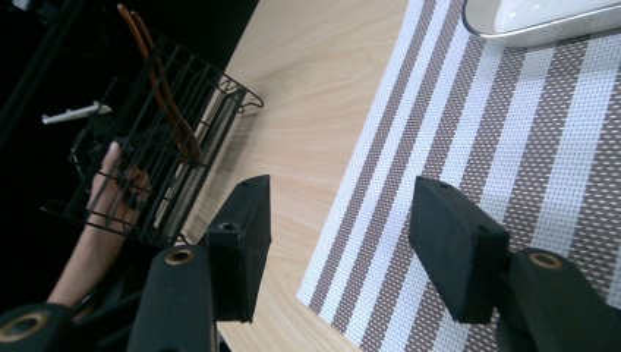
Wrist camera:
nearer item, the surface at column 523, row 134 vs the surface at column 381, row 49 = surface at column 523, row 134
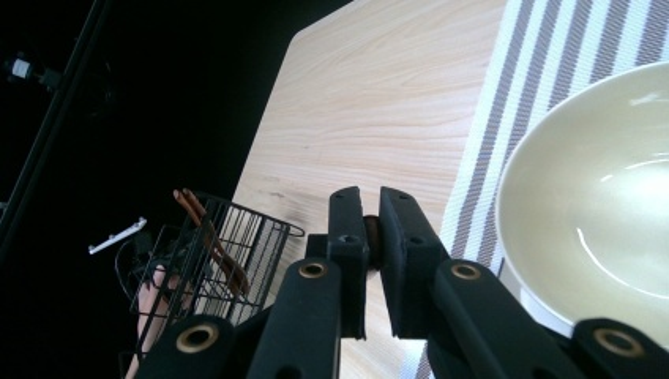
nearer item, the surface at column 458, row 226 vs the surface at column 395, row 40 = surface at column 458, row 226
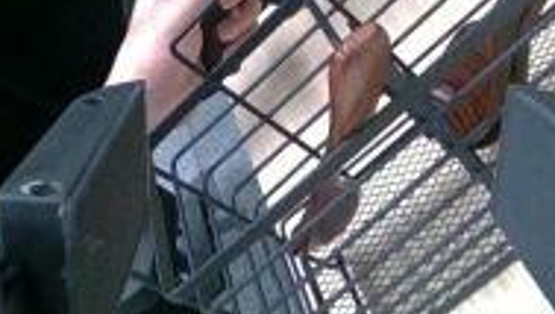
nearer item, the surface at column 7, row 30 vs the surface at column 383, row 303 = surface at column 383, row 303
